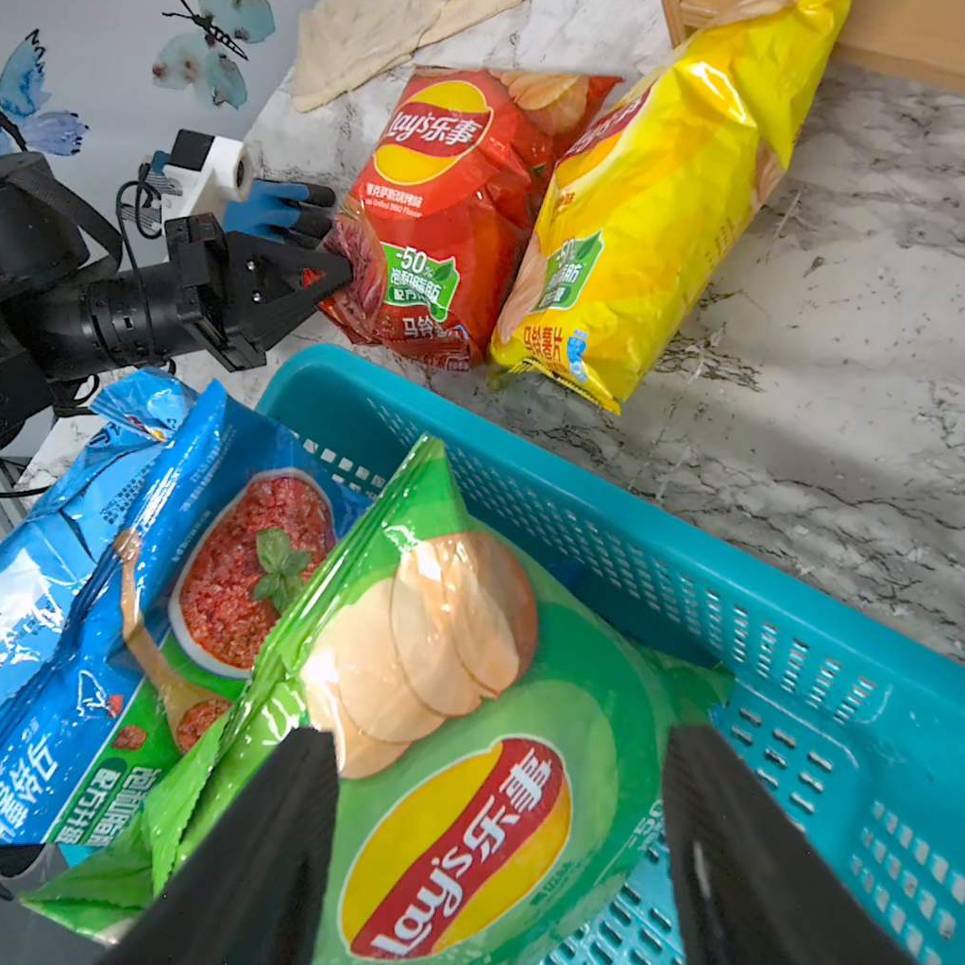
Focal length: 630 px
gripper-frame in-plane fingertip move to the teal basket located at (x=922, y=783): 15cm right, then 12cm down
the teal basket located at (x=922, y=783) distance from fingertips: 21cm
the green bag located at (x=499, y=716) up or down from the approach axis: down
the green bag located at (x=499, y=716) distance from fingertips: 7cm
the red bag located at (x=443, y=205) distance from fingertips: 31cm
